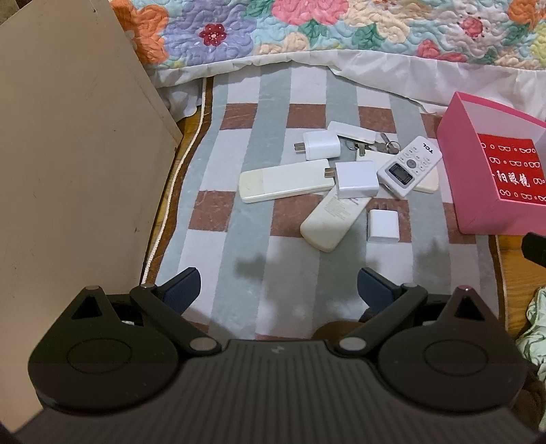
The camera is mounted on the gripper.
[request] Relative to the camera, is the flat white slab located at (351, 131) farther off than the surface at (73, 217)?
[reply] yes
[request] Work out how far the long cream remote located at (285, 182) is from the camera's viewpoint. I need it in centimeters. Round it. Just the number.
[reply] 38
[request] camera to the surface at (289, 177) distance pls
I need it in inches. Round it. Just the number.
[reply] 15
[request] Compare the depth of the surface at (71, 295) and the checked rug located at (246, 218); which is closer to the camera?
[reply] surface at (71, 295)
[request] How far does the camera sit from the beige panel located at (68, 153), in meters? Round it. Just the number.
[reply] 0.22
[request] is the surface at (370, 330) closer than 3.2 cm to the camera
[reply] no
